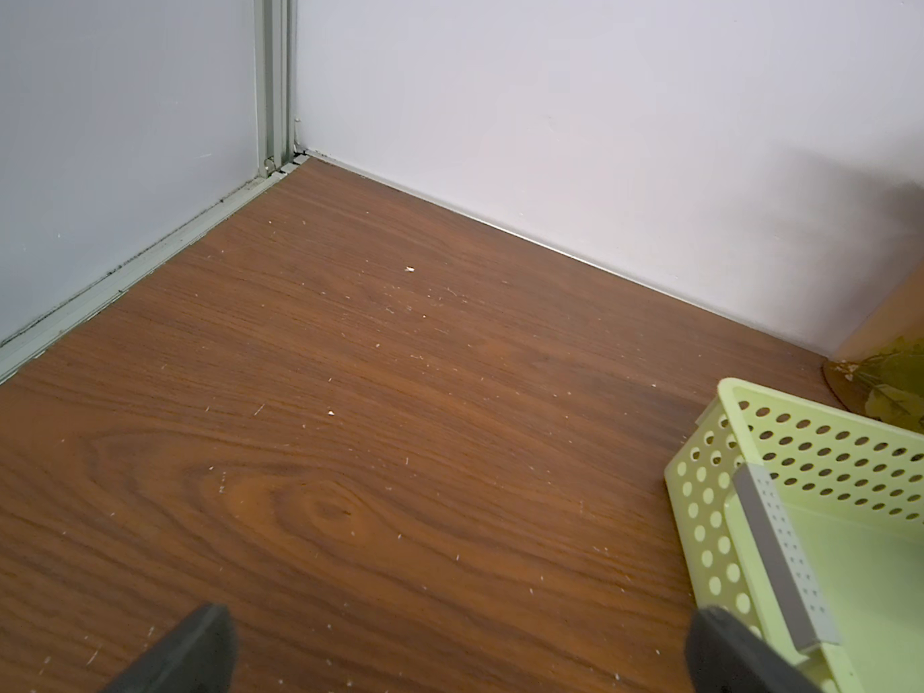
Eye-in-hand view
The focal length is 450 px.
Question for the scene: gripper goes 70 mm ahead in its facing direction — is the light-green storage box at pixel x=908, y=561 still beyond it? Yes
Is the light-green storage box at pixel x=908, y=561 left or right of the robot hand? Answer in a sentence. To reach the light-green storage box at pixel x=908, y=561, the hand has to go right.
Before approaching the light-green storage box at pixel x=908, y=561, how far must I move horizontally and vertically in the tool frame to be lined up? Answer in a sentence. In the gripper's frame, pointing the fingers straight at the light-green storage box at pixel x=908, y=561 calls for a shift of 335 mm right and 192 mm down.
